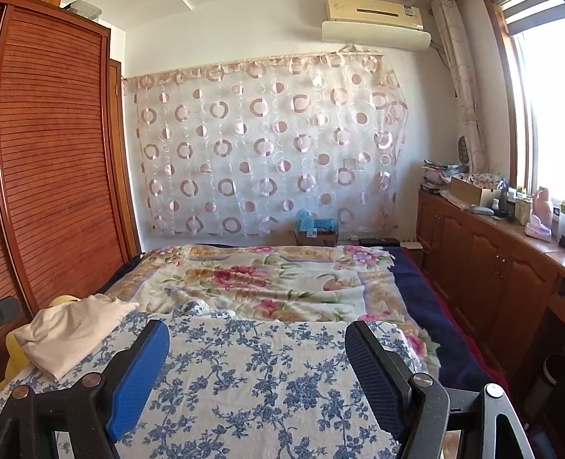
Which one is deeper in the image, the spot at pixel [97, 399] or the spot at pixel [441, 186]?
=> The spot at pixel [441, 186], it's more distant.
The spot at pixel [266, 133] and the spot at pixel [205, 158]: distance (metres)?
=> Somewhere around 0.5 m.
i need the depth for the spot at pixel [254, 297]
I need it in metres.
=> I'd estimate 1.0 m.
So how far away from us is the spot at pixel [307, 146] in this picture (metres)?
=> About 2.0 m from the camera.
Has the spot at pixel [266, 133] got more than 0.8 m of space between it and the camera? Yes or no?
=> Yes.
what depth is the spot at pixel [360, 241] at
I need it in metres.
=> The spot at pixel [360, 241] sits about 2.0 m away.
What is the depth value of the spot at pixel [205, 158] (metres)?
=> 2.1 m, roughly.
